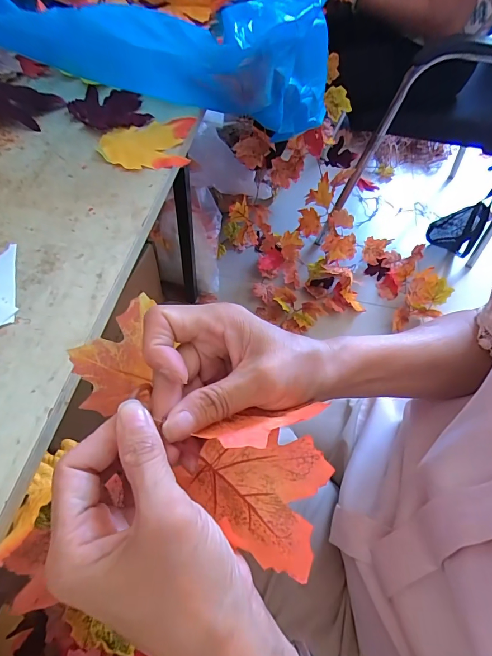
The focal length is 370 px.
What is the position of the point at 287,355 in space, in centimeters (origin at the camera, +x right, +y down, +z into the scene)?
(2.3, 1.5, 20.2)

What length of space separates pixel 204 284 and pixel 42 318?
924 mm

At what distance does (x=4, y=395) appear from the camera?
0.754 ft

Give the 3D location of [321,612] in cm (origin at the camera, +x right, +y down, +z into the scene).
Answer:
(6.5, 24.4, 31.9)

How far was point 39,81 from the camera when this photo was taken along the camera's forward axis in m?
0.428

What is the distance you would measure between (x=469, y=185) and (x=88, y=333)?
1964mm

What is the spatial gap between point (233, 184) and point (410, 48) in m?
0.577

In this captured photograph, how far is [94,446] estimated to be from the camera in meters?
0.173

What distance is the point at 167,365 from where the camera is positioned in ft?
0.617

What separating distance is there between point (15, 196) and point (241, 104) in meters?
0.250

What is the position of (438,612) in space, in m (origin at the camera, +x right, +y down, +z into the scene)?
(0.121, 0.178, 0.232)

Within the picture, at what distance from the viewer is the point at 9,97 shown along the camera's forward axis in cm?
37.1

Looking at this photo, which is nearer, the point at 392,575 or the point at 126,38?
the point at 392,575

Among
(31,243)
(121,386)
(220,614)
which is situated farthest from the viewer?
(31,243)

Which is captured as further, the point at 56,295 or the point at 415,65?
the point at 415,65

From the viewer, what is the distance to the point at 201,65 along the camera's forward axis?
0.331 m

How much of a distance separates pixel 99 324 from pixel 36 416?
0.073 metres

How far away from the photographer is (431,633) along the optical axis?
0.770 ft

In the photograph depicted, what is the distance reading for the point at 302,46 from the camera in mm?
419

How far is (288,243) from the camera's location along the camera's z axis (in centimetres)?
120.6

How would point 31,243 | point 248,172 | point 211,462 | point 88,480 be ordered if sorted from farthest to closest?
1. point 248,172
2. point 31,243
3. point 211,462
4. point 88,480

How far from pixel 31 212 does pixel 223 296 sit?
2.985 ft
